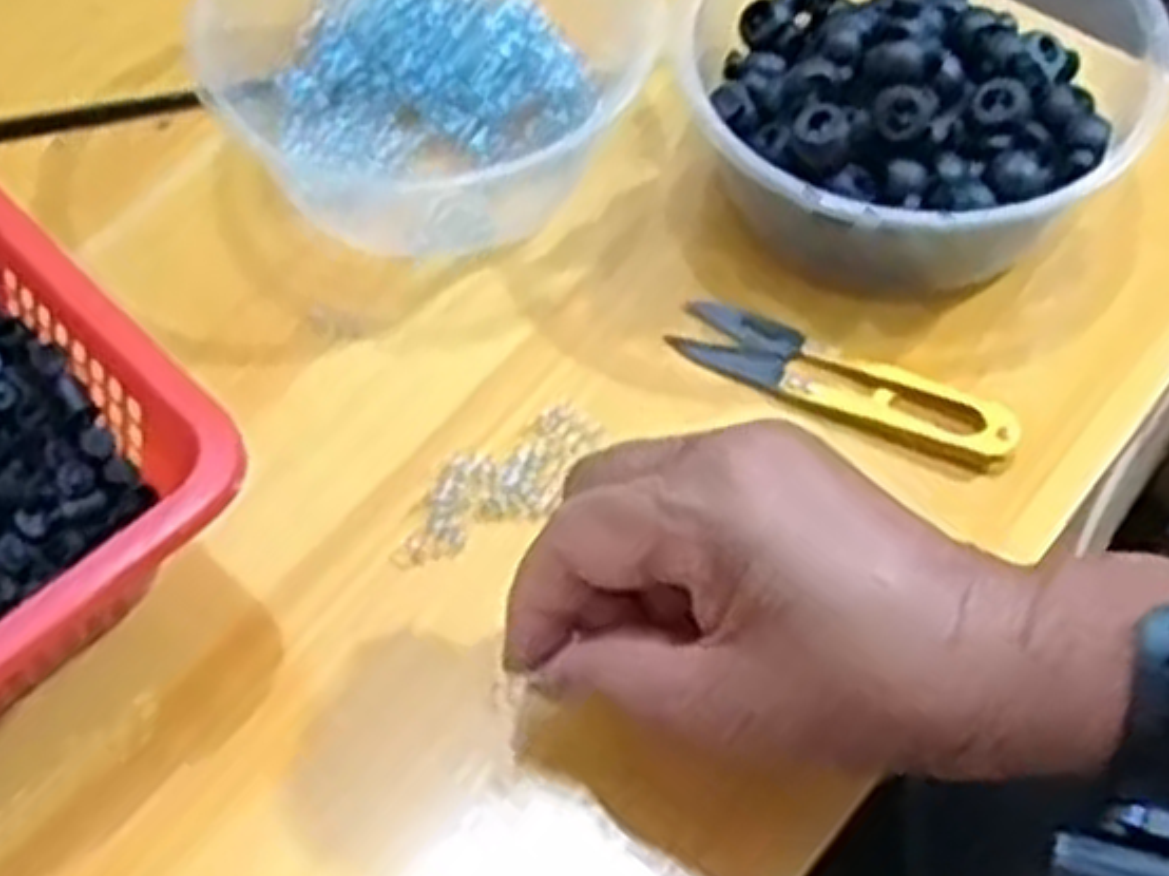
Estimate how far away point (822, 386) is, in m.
0.466
